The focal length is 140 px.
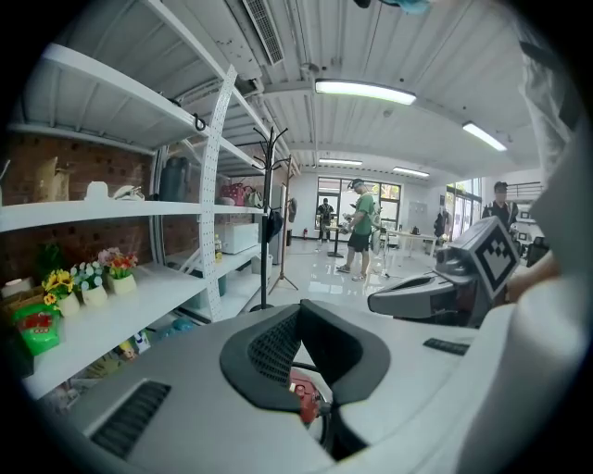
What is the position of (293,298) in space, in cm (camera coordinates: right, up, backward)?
(-7.4, -75.8, -161.7)

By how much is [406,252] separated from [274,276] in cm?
492.7

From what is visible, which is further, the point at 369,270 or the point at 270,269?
the point at 369,270

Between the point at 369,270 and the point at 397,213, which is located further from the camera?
the point at 397,213

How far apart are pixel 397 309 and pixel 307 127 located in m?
3.449

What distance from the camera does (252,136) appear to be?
1334 millimetres

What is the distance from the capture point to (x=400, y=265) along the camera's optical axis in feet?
9.727

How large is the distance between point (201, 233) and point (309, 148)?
3568 millimetres

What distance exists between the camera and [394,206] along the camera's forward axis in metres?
4.703

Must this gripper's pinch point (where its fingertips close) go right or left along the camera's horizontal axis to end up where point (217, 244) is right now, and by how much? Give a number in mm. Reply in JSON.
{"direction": "left", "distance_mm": 603}

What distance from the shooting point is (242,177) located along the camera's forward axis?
5.354 ft

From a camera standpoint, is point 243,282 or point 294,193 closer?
point 243,282

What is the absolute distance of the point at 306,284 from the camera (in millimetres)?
1999

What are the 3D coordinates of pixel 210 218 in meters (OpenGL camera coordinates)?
(-0.510, 0.102, -0.723)

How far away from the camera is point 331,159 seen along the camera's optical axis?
352.1 centimetres

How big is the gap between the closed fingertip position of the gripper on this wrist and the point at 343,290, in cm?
201.0

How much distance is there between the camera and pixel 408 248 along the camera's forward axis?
15.772 ft

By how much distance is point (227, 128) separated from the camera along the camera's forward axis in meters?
1.122

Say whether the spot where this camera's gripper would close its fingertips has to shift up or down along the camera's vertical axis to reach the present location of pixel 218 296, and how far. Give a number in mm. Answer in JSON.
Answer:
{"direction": "down", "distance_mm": 350}

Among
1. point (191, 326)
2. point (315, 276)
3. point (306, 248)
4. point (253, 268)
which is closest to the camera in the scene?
point (191, 326)

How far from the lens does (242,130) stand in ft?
3.967

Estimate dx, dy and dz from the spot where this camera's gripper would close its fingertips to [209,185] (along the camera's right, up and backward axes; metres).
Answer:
(-0.506, 0.339, -0.565)

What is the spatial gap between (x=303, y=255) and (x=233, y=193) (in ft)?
8.301

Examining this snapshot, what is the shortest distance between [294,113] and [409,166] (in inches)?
153.99

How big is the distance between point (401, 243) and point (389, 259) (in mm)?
2275

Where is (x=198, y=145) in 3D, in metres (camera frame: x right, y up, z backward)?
(-0.617, 0.559, -0.657)

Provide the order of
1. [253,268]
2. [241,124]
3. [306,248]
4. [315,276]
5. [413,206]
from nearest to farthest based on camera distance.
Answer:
[241,124] < [253,268] < [315,276] < [306,248] < [413,206]
